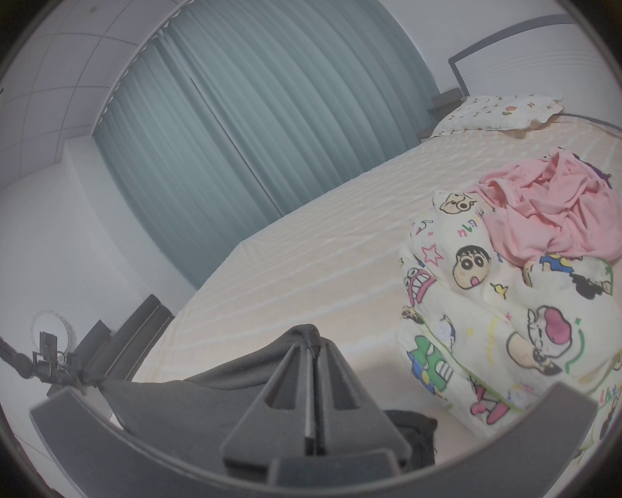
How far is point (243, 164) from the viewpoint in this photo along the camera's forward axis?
1355 mm

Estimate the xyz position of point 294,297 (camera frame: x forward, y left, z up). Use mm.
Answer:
(347, 34, -96)

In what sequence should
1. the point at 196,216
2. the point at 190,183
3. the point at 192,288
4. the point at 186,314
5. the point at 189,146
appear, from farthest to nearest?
the point at 192,288
the point at 196,216
the point at 190,183
the point at 189,146
the point at 186,314

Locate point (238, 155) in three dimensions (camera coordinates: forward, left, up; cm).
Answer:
(131.9, 60.9, 79.0)

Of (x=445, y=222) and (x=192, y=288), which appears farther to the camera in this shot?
(x=192, y=288)

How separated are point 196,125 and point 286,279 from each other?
1.680 metres

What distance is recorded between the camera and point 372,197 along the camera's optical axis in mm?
569

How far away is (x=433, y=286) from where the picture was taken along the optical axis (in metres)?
0.139

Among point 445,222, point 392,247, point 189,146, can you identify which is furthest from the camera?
point 189,146

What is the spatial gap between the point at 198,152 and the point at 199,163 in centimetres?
9.8

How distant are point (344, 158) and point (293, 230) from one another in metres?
0.887

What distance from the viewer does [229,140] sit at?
125.9cm

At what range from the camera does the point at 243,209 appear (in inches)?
61.08

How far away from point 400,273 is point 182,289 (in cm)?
255.0

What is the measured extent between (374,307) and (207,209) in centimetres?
180.2

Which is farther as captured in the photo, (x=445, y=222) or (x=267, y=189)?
(x=267, y=189)

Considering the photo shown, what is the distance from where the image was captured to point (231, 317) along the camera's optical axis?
40.5 cm

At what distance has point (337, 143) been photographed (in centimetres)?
124.3

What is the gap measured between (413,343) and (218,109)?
1.799 meters

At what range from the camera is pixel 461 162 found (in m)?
0.409

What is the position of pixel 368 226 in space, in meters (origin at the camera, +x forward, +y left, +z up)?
(0.418, -0.141, 0.054)

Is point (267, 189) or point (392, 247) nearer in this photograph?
point (392, 247)

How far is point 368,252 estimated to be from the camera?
335 millimetres
